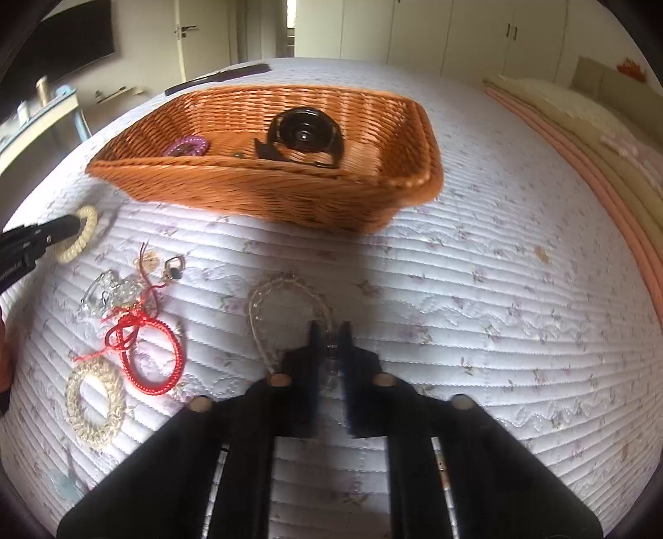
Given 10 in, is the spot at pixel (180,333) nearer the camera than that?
Yep
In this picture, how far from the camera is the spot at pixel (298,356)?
3.9 in
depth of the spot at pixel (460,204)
8.3 in
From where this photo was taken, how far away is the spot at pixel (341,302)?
5.5 in
